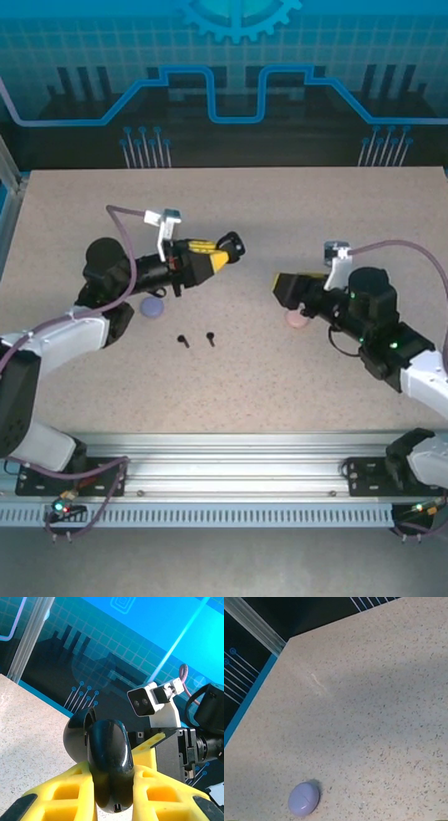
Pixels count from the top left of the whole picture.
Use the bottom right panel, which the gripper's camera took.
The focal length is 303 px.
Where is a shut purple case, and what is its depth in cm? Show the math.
Position in the image: (304, 799)
Endpoints: (291, 811), (316, 786)
Apparent size = √((316 − 291)² + (811 − 786)²) = 35 px
Real size ≈ 4.8 cm
Depth = focal length × real size ÷ apparent size = 303 × 4.8 ÷ 35 = 41.6 cm
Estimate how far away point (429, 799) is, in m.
0.317
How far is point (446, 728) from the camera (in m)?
0.354
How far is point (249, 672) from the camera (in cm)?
85.7
